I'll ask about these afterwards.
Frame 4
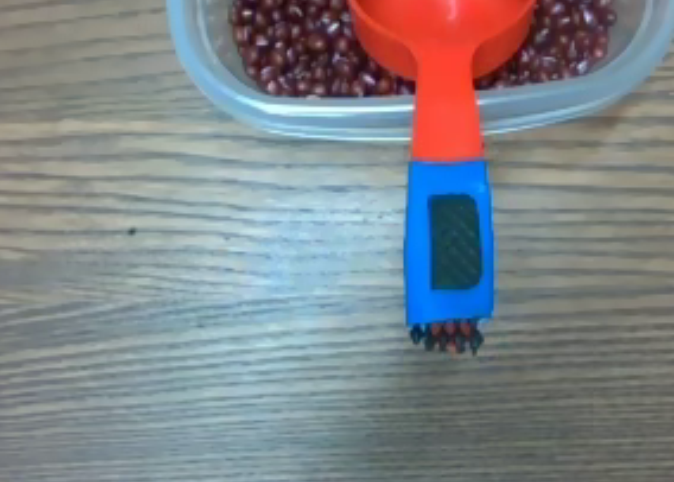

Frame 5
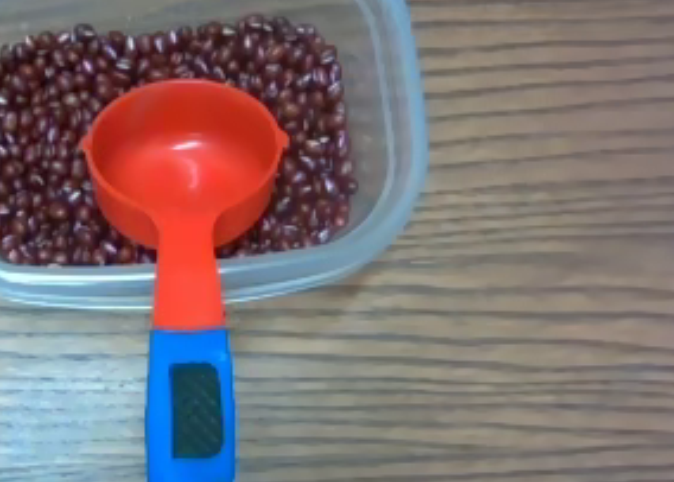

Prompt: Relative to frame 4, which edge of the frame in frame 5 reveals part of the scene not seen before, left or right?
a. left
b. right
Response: b. right

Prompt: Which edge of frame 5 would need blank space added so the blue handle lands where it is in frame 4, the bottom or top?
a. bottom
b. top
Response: a. bottom

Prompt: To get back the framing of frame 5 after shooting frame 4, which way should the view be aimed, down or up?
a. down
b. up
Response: b. up

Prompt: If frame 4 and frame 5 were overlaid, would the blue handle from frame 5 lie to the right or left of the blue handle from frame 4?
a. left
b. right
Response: a. left

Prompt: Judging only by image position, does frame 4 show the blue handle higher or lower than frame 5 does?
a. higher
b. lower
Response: a. higher

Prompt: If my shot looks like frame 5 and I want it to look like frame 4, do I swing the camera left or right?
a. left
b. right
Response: a. left

